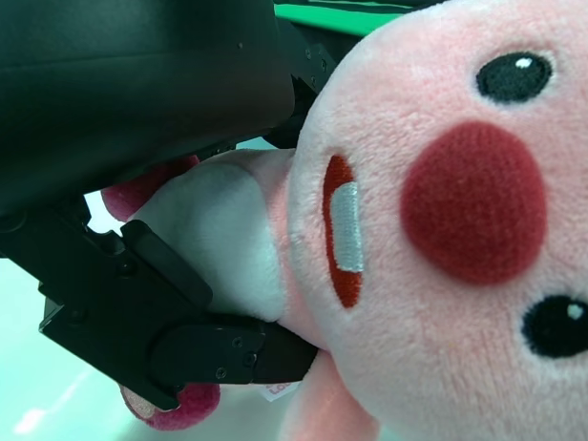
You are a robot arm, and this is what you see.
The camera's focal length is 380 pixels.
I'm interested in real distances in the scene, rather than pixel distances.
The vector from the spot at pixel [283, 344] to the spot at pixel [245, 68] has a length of 67 mm.
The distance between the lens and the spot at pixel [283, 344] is 98 mm.
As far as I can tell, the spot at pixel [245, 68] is 76 mm from the camera.
